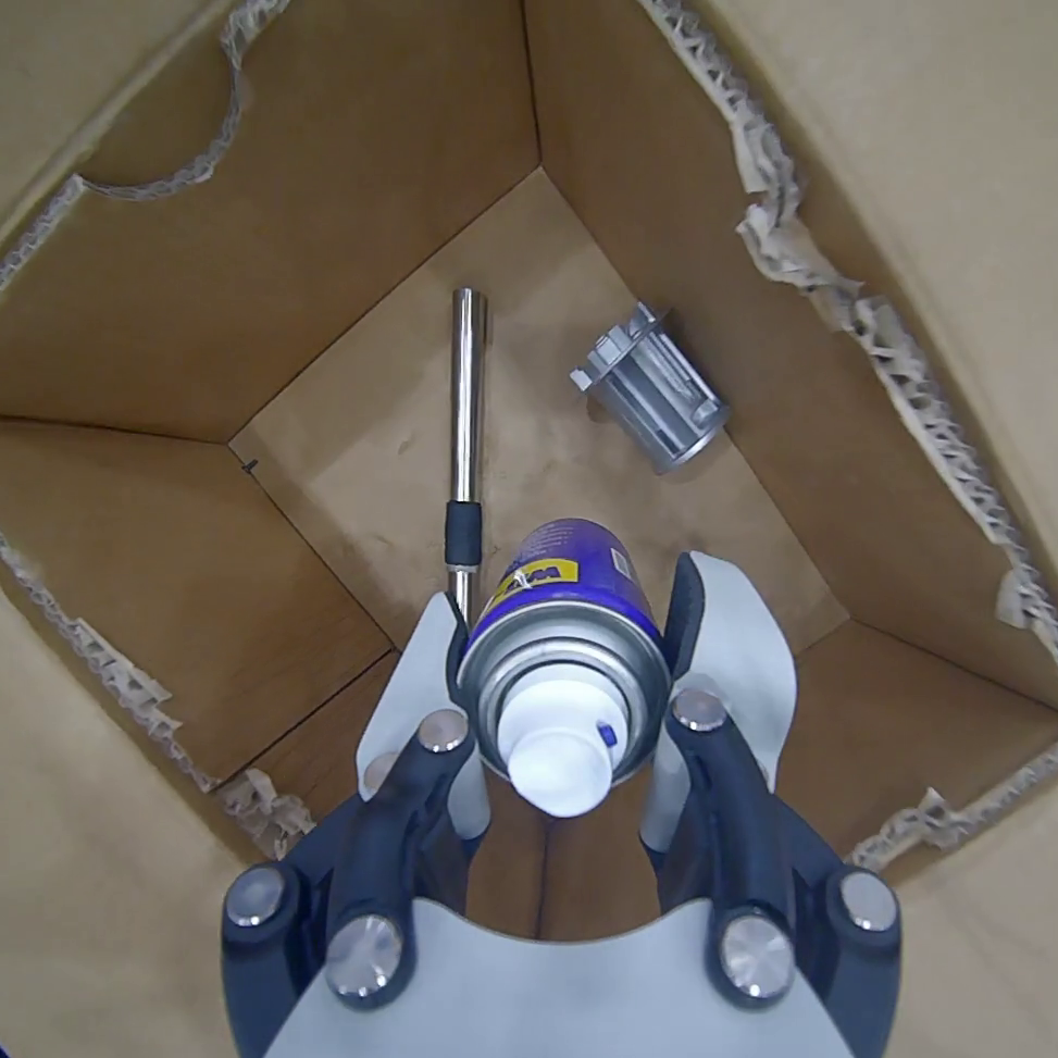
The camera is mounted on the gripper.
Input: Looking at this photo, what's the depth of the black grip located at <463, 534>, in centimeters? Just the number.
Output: 27.1
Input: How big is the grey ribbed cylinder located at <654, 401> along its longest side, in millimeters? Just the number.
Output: 69
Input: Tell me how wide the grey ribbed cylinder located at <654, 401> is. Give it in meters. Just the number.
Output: 0.043
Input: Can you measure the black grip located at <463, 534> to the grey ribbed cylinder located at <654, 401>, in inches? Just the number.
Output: 4.5
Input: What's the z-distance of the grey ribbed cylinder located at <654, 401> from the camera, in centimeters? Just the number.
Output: 24.1
